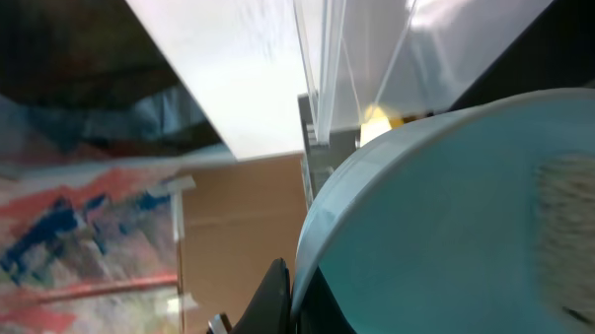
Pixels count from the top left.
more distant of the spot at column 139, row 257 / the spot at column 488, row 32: The spot at column 139, row 257
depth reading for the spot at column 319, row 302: 2.7 inches
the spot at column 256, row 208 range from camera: 48.9 inches
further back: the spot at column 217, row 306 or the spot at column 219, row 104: The spot at column 217, row 306
